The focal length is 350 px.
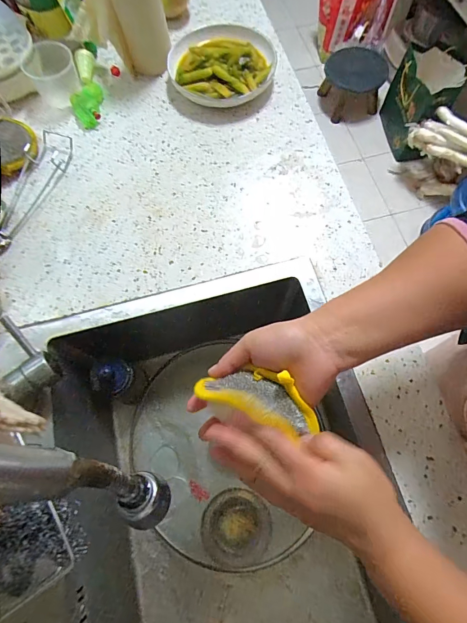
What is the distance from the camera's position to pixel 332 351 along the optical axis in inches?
11.50

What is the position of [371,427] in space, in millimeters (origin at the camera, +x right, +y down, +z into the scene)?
(166, 139, 424)

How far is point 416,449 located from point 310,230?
313 millimetres

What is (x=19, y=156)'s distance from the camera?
55.2cm

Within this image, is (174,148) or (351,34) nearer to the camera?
(174,148)

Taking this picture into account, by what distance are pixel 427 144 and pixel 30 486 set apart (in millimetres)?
1490

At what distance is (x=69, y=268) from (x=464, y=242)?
0.477 meters

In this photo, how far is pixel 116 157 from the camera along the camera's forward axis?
0.565m

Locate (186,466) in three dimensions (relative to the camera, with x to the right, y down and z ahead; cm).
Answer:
(-7.7, 25.4, 58.3)

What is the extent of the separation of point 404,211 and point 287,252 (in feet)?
3.667

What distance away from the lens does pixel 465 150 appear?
45.51 inches

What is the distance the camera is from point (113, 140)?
22.63 inches

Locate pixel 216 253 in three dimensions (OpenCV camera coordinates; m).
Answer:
(-0.024, -0.085, 0.506)

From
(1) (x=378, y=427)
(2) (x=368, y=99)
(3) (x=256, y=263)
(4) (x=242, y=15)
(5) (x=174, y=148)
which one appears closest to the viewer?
(1) (x=378, y=427)

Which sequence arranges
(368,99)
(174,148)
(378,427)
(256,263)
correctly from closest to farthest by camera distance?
(378,427) → (256,263) → (174,148) → (368,99)

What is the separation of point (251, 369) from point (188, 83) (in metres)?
0.515

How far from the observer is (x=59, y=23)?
1.897 feet

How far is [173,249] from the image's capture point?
0.510 m

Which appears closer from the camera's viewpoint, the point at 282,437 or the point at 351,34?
the point at 282,437

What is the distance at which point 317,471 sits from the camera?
0.900ft

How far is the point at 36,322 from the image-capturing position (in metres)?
0.476

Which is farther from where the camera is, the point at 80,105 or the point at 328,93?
the point at 328,93

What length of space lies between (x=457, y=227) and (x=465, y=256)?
31 mm
